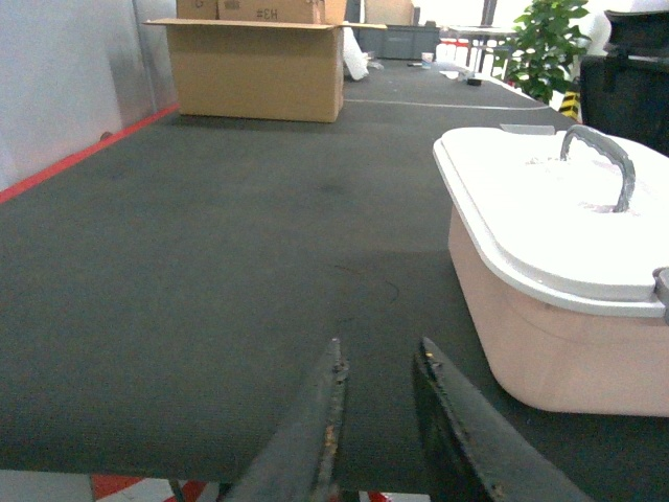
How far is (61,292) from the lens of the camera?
479mm

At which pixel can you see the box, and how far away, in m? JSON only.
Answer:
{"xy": [554, 315], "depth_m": 0.279}

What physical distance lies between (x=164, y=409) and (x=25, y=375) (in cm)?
13.7

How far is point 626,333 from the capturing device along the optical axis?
0.916 feet

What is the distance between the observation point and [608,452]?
1.074ft

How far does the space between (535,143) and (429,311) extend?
0.223 m

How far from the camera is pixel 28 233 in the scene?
59.8 centimetres

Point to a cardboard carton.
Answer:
[256, 68]

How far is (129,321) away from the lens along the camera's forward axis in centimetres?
43.9

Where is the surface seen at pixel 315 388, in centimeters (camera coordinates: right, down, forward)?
(-0.5, 2.4, 8.0)

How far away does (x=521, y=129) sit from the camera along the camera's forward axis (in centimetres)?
50.8

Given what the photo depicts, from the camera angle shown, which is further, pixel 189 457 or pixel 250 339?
pixel 250 339

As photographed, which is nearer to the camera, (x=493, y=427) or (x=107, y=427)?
(x=493, y=427)

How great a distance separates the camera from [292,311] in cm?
46.2

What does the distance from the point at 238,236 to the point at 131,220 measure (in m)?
0.180

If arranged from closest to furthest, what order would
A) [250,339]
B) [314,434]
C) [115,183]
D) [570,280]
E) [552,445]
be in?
[314,434] < [570,280] < [552,445] < [250,339] < [115,183]

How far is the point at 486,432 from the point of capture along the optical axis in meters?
0.069

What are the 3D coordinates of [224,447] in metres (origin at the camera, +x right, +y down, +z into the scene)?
(-0.094, 0.151, 0.338)

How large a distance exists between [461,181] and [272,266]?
0.264 metres
